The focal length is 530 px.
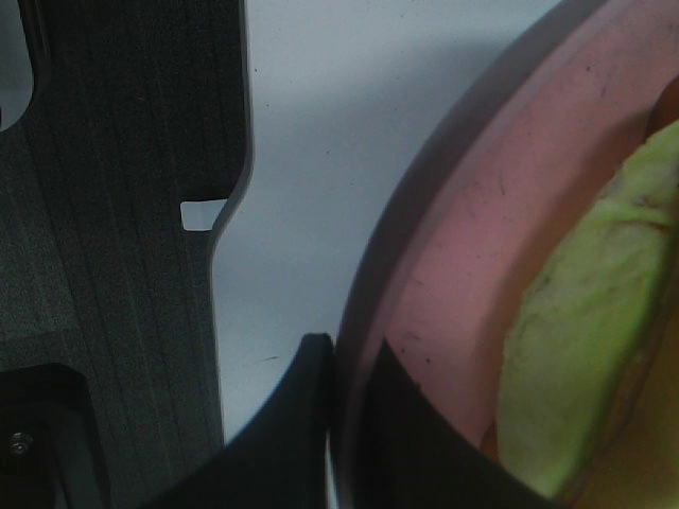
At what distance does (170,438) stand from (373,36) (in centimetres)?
128.8

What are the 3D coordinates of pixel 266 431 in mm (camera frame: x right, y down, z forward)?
(-11, 29, 77)

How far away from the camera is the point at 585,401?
11.9 centimetres

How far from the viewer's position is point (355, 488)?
0.324 feet

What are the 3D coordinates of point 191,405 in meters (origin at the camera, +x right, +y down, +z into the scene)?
(-0.358, 0.413, 1.291)

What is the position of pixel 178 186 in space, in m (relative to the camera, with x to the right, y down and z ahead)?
(-0.324, -0.099, 1.074)

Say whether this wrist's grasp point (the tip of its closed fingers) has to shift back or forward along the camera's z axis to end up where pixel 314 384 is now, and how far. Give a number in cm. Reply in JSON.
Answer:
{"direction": "back", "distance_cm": 2.8}

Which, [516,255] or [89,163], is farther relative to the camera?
[89,163]

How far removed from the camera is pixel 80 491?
0.826 feet

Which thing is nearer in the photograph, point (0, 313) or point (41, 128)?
point (41, 128)

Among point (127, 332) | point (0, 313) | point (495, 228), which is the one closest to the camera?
point (495, 228)

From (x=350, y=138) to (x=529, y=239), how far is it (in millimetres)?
161

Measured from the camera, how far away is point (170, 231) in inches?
43.57

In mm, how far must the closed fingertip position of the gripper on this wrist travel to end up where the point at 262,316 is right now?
178

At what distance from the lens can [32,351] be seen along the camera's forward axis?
1117 mm

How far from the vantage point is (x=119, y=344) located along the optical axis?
3.835ft

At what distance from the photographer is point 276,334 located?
0.987ft

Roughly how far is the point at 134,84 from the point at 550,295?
989 millimetres

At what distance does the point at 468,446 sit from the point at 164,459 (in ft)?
4.714

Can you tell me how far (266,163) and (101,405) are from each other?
1166 millimetres

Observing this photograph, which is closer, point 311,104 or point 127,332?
point 311,104

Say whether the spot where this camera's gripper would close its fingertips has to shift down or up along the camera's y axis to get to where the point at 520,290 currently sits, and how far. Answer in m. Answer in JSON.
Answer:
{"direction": "up", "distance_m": 0.018}

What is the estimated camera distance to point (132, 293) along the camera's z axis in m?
1.131

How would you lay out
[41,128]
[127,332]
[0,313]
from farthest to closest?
[127,332] → [0,313] → [41,128]

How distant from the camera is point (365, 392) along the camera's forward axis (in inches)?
3.60

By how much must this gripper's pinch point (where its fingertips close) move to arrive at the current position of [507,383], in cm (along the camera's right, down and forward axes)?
(3.9, 0.3, 0.4)

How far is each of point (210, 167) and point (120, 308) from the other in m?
0.362
